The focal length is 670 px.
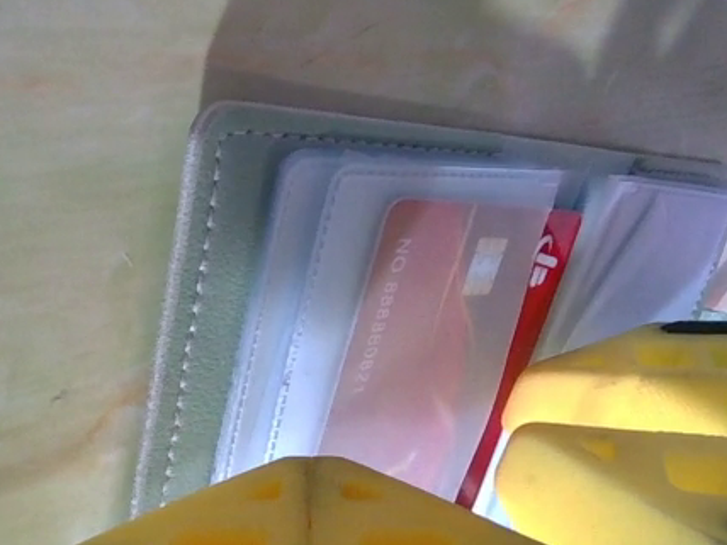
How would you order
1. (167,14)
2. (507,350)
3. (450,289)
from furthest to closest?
(507,350) > (450,289) > (167,14)

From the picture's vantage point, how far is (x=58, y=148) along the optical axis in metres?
0.073

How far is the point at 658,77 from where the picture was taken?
0.469 ft

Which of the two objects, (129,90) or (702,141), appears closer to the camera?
(129,90)

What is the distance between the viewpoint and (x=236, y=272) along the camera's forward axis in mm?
94

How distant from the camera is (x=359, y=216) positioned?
9.7 centimetres

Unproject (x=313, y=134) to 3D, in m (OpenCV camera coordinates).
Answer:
(-0.007, -0.019, 0.093)

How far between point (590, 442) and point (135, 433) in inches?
2.79

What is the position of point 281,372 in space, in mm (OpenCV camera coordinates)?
(-13, 15, 102)

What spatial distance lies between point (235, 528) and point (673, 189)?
0.126 m

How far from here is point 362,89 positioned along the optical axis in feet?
0.315

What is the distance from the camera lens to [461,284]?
4.64 inches

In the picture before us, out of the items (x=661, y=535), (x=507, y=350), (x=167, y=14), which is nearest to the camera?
(x=167, y=14)

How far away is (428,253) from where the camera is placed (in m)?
0.109

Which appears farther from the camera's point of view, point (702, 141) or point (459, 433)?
point (702, 141)

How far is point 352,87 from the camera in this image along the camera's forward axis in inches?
3.74

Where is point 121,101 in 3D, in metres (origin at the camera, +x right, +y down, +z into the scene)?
(-0.028, -0.020, 0.075)

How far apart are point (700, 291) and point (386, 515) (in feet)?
0.482

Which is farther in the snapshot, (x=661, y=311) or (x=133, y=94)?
(x=661, y=311)

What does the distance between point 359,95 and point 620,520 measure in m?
0.071

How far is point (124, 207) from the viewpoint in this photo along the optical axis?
81mm

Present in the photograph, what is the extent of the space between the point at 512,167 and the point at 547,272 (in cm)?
2.8
